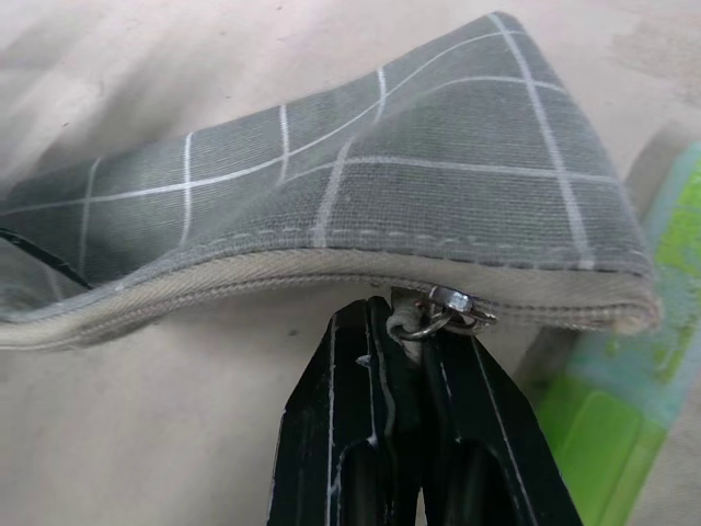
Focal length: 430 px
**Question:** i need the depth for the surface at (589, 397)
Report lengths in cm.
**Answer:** 10.1 cm

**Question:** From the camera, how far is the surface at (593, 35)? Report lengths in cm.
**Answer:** 15.4 cm

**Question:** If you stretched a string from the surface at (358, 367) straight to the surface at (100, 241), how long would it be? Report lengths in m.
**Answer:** 0.111 m

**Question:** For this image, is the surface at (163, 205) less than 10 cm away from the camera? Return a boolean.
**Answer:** False

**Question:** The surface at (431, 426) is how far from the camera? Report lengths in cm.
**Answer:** 6.2 cm

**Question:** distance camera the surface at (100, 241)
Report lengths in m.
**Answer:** 0.138 m

